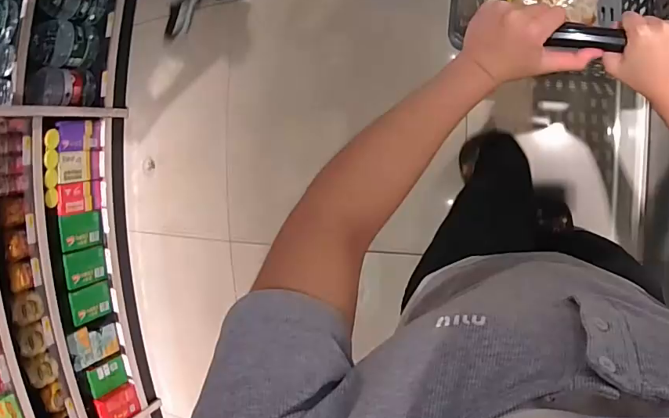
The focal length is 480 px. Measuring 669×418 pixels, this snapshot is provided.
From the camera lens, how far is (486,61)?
0.415 m

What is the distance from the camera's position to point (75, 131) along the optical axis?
1518 mm

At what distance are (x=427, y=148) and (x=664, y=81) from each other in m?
0.224

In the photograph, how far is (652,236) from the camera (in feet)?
3.349

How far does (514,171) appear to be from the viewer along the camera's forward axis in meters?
0.916

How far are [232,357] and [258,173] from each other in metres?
1.232

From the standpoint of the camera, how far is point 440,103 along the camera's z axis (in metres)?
0.409

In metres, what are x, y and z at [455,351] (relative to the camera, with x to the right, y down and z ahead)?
(0.055, 0.068, 0.217)

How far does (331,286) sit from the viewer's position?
311 mm

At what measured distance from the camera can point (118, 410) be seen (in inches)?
61.18

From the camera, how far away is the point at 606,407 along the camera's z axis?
0.589 ft

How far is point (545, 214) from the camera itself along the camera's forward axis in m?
1.113

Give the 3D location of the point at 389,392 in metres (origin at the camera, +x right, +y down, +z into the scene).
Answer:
(0.021, 0.083, 0.209)

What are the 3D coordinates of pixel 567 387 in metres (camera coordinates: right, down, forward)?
(0.094, 0.079, 0.178)
